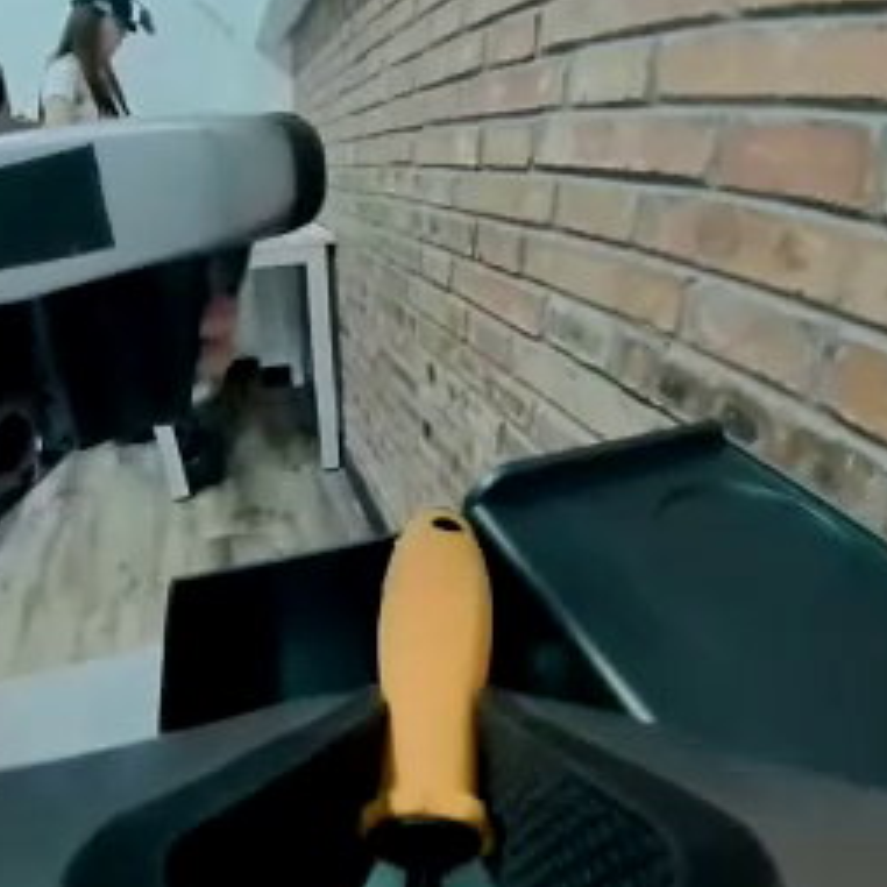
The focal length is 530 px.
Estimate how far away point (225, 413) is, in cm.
205.9
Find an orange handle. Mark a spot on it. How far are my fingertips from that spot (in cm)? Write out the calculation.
Where the fingertips would meet: at (398, 684), depth: about 10.7 cm
Orange handle: at (434, 626), depth: about 11.6 cm
Forward = object depth - fingertip depth = 11.6 - 10.7 = 0.9 cm
Right of the fingertips: about 0.8 cm
Down from the fingertips: about -1.0 cm
Total distance = sqrt(forward^2 + right^2 + down^2) = sqrt(0.9^2 + 0.8^2 + (-1.0)^2) = 1.6 cm
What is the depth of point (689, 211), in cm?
34.9
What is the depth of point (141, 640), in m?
1.082
